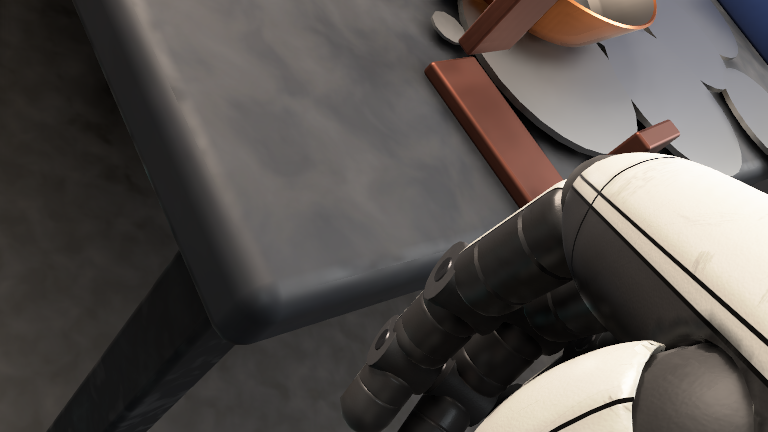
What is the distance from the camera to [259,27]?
38.0 centimetres

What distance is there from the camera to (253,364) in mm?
1122

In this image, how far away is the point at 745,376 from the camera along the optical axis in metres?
0.092

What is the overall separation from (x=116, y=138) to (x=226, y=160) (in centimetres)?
97.7

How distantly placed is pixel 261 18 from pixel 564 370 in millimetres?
320

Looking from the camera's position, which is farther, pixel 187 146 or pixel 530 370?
pixel 530 370

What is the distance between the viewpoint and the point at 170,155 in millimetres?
318

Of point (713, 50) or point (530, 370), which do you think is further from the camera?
point (530, 370)

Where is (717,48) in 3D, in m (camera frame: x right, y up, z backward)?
(0.387, 0.194, -0.813)

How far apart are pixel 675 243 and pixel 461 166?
302mm

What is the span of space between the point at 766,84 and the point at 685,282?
92.3 centimetres

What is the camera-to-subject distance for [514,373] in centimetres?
24.2

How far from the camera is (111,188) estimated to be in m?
1.147

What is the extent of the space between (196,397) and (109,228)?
0.989 feet

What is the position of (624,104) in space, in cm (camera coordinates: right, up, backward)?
(19.6, 9.1, -57.2)

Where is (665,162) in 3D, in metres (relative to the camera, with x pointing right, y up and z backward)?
(0.058, 0.011, -0.145)

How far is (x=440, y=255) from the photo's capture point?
36.9cm

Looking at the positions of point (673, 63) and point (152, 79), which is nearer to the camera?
point (152, 79)

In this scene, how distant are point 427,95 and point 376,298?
0.146 metres

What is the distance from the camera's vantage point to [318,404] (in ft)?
3.772

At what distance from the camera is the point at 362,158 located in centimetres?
37.0

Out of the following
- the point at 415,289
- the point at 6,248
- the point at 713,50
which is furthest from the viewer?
the point at 6,248

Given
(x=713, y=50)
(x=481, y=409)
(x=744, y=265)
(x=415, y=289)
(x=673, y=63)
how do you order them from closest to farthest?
(x=744, y=265)
(x=481, y=409)
(x=415, y=289)
(x=673, y=63)
(x=713, y=50)
